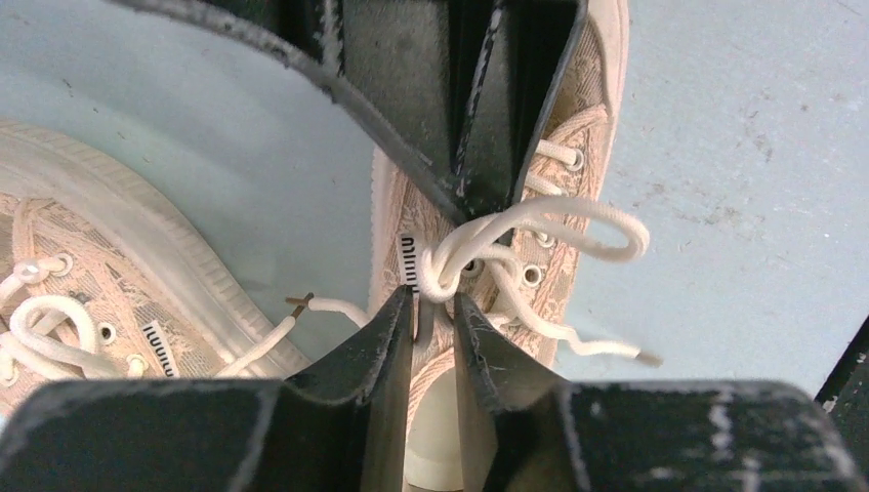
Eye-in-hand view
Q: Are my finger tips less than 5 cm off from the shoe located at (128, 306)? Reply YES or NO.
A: NO
